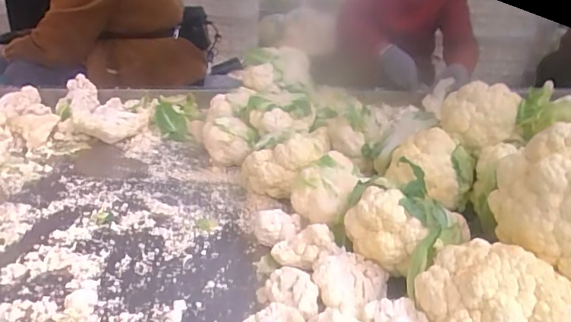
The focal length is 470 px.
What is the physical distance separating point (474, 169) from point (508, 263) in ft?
0.92

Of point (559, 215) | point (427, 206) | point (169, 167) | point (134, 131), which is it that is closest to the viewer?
point (559, 215)

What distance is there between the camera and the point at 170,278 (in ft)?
2.17

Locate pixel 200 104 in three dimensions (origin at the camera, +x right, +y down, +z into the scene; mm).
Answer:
(-233, -156, 1295)

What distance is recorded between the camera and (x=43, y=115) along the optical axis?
3.724 feet

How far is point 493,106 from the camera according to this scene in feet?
2.58

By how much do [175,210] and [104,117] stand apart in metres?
0.42

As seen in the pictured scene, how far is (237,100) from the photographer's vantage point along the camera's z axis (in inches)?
42.98

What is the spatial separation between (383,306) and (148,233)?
0.40 metres

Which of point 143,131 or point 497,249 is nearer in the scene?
point 497,249

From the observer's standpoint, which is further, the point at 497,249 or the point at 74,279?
the point at 74,279

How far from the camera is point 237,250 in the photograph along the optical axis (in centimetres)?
72.6

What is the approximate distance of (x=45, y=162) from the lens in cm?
99.2

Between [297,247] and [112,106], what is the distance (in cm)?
69.4

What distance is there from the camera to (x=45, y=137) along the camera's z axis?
1072 millimetres

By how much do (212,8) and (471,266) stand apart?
1.72 meters

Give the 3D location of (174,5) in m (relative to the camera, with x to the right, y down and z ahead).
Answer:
(-0.344, -0.481, 1.455)

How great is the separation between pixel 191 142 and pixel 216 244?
1.433 ft

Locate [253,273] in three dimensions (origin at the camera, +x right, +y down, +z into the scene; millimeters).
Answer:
(-46, 163, 683)

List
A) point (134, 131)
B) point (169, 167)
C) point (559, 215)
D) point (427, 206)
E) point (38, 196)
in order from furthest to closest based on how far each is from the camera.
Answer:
point (134, 131) → point (169, 167) → point (38, 196) → point (427, 206) → point (559, 215)

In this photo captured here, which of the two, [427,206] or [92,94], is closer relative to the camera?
[427,206]

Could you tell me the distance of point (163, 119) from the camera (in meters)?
1.18

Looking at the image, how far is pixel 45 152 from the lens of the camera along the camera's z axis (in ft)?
3.42
